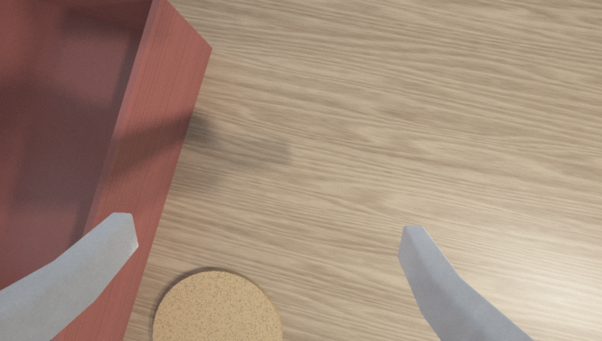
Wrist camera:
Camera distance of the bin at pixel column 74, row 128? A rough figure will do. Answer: 0.21 meters
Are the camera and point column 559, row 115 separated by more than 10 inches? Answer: nope
